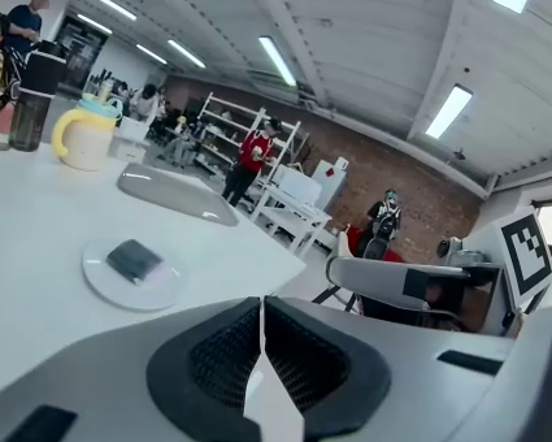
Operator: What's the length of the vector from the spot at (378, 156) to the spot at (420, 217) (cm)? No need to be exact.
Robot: 144 cm.
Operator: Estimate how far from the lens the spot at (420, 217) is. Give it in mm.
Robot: 3353 mm.
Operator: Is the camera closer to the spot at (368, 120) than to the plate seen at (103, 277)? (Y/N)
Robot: N.
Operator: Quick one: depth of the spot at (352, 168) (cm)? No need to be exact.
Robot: 383 cm.
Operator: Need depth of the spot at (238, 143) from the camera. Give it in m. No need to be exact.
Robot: 4.21 m.
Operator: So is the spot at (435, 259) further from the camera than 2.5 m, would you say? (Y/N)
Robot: Y.
